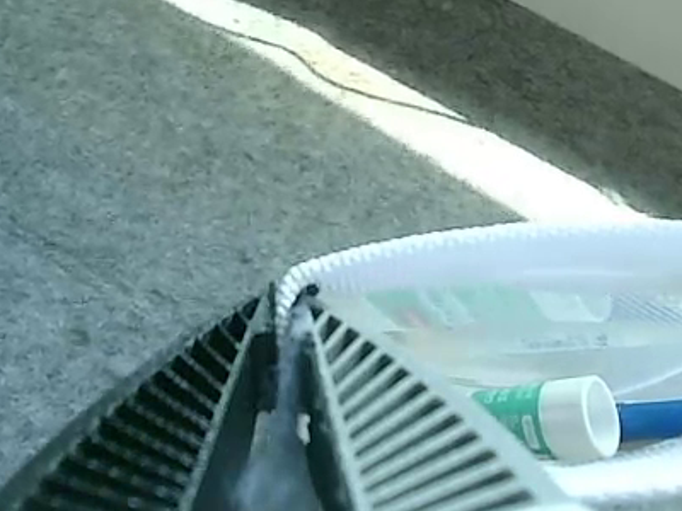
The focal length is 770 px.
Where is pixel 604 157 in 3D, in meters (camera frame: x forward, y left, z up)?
(0.440, -0.148, 0.056)

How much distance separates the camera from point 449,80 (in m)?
0.432

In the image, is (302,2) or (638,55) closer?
(302,2)

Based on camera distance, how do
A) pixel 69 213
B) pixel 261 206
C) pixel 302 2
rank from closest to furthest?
pixel 69 213
pixel 261 206
pixel 302 2

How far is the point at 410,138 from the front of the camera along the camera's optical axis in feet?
1.322

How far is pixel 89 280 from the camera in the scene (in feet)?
1.035

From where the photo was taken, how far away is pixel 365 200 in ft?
1.235

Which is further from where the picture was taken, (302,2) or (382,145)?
(302,2)

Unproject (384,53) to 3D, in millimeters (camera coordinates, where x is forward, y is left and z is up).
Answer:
(427, -25, 114)

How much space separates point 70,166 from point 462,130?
0.206 meters

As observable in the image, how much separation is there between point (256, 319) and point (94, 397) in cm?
18.3

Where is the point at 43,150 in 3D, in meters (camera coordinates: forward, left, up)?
(0.336, 0.133, 0.047)

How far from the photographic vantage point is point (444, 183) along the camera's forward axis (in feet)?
1.301

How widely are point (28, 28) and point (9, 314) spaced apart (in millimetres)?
151

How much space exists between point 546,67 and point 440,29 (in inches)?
2.68

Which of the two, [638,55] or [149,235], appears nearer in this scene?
[149,235]

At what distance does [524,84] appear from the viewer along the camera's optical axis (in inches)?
17.65

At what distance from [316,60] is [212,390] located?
322 mm

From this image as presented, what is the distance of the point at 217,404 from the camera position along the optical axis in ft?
0.363

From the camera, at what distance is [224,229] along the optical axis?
34.5 centimetres

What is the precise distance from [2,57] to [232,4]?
0.125 metres

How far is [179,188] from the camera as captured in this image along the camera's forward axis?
34.8cm

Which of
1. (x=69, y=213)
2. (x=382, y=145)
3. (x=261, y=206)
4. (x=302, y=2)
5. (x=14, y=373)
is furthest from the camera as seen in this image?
(x=302, y=2)
